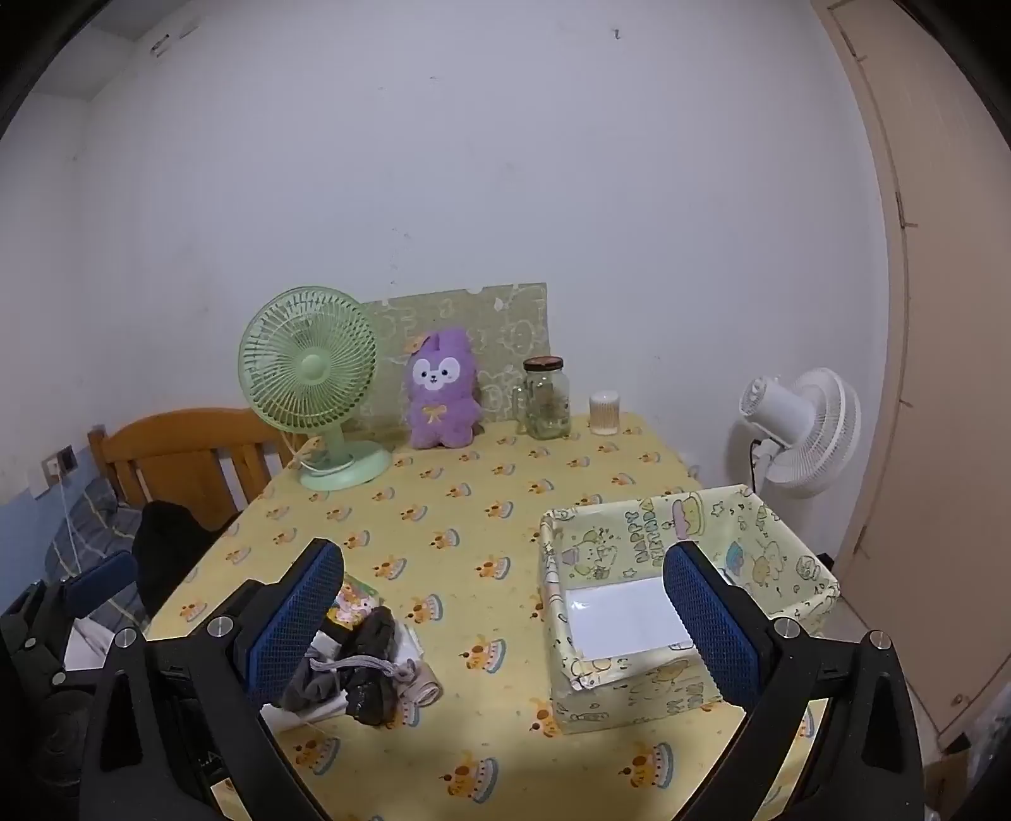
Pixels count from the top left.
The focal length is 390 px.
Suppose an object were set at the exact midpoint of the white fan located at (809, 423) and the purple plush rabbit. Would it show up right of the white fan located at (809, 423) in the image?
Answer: No.
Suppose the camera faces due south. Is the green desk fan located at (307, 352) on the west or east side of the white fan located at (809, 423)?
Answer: East.
